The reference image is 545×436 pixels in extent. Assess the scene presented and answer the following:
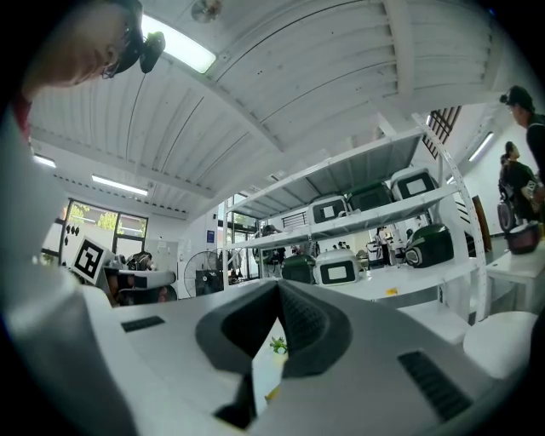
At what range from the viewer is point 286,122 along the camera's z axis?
59.49 inches

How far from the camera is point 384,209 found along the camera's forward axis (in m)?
0.58

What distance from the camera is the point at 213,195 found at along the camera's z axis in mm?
2831

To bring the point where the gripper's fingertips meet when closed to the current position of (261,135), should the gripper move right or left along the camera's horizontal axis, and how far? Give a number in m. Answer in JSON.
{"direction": "left", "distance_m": 0.187}

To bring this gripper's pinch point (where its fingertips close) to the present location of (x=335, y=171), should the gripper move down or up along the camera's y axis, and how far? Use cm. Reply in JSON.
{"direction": "up", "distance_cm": 40.4}

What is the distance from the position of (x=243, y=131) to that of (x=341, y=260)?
6.273 ft

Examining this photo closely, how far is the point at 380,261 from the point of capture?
4414mm

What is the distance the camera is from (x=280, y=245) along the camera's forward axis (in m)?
1.60

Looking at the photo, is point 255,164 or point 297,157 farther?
point 255,164

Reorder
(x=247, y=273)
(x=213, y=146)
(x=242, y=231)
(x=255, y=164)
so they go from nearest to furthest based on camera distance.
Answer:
(x=213, y=146), (x=255, y=164), (x=247, y=273), (x=242, y=231)

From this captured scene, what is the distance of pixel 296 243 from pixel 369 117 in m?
1.90

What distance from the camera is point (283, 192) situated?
1.21m

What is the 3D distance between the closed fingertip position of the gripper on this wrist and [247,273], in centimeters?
579.0

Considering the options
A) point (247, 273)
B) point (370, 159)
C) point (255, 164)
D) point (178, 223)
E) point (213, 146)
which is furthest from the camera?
point (247, 273)

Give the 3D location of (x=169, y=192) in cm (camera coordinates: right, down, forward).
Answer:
(-270.8, -58.4, 265.9)

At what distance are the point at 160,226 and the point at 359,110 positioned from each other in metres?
5.25

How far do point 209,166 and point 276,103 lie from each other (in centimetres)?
156.8

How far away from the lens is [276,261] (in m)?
2.36

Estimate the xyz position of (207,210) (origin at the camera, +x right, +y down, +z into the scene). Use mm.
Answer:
(-1931, -145, 3288)

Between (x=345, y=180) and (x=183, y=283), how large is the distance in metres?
4.24

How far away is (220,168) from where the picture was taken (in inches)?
87.17

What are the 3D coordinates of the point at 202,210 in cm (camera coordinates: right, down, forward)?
(-206.6, -14.5, 324.1)

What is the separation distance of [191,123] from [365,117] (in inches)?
89.30

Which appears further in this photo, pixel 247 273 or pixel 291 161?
pixel 247 273

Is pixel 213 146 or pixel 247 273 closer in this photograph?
pixel 213 146

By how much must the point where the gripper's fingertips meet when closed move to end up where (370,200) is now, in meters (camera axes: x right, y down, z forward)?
(0.624, -0.155, 0.627)

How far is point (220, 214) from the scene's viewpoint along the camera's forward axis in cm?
507.8
